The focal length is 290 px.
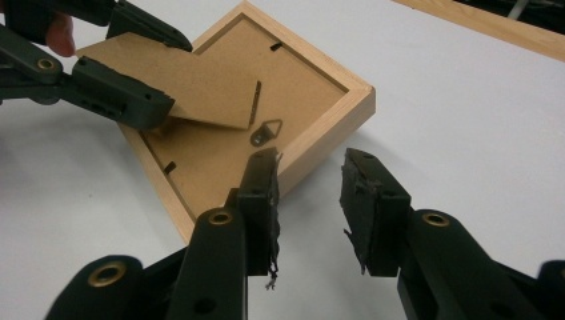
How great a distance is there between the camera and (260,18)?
0.187 meters

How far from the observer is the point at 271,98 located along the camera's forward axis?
16.3 cm

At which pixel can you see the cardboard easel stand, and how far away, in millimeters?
(200, 87), 153 millimeters

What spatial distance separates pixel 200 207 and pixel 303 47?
0.105 metres

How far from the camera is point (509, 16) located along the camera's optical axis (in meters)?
1.306

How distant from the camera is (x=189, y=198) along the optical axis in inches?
5.99

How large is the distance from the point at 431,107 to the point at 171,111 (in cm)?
19.3

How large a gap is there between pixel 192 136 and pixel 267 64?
0.062m

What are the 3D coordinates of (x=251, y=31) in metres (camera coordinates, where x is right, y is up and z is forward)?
(-0.020, 0.085, 0.191)

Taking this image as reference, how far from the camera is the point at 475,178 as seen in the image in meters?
0.188

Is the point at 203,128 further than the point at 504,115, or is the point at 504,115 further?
the point at 504,115

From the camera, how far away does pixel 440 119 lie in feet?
0.721

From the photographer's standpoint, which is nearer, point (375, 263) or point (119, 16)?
point (375, 263)

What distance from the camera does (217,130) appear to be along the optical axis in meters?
0.164

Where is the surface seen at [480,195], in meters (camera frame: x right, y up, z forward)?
(0.124, -0.022, 0.180)

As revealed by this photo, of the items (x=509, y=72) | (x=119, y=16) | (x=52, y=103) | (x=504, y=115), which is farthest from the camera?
(x=509, y=72)

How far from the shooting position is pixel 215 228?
0.223ft

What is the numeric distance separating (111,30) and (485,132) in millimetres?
249
